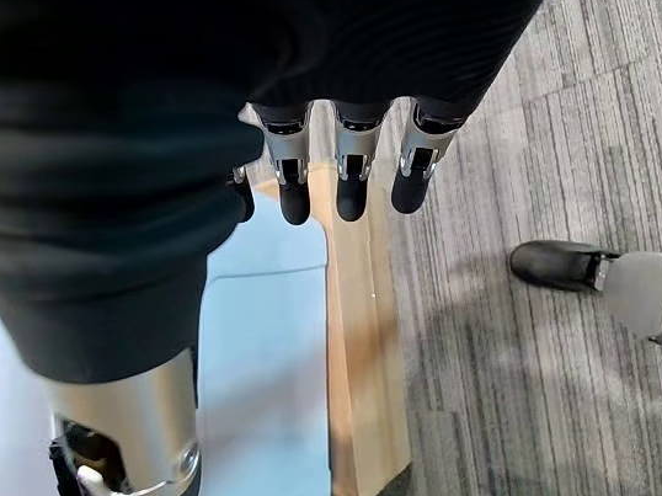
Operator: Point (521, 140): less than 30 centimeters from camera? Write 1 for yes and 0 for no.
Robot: 0
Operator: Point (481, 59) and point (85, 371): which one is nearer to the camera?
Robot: Point (85, 371)
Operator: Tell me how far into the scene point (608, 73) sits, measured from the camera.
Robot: About 55.5 centimeters
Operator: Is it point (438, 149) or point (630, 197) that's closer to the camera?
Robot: Point (438, 149)
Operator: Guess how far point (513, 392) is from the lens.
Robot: About 55.8 centimeters
